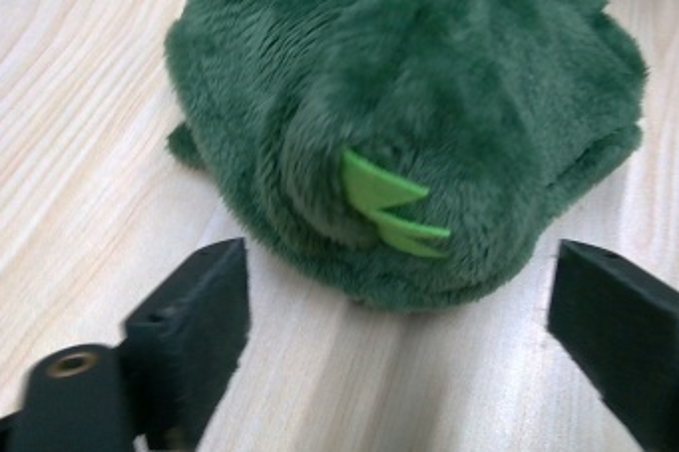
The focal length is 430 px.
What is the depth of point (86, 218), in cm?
16.3
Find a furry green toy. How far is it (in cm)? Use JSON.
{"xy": [405, 124], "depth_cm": 10.4}
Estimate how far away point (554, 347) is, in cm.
14.8
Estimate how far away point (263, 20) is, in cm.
12.2
